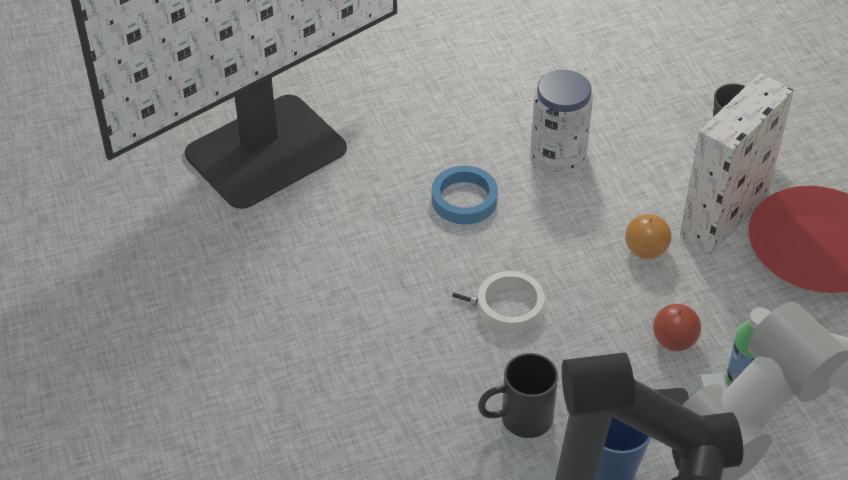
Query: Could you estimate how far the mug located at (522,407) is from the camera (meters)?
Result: 2.03
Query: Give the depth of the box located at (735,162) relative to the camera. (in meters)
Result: 2.17
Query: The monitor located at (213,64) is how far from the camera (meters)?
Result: 2.24
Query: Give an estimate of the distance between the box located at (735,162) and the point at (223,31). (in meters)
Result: 0.75
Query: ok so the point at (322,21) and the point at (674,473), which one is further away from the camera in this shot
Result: point at (322,21)
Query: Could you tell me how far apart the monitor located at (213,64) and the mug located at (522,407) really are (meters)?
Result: 0.68
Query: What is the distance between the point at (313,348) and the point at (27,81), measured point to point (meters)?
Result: 0.75
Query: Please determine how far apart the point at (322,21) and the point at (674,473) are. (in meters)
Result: 0.86
